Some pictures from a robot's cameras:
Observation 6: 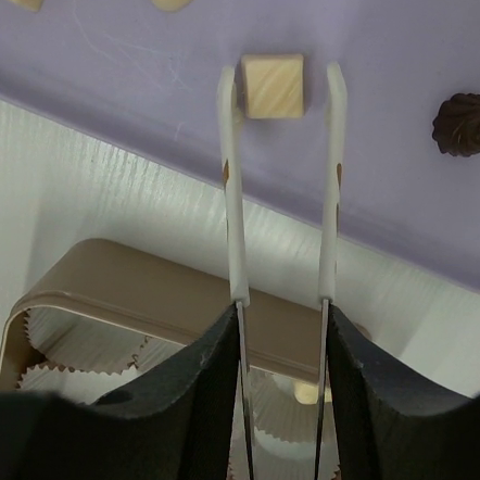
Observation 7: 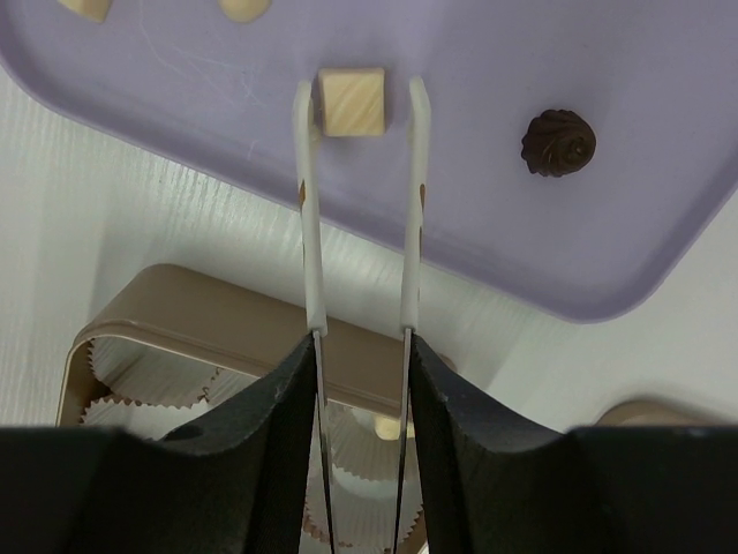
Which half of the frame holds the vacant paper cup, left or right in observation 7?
Left

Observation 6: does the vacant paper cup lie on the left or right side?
Left

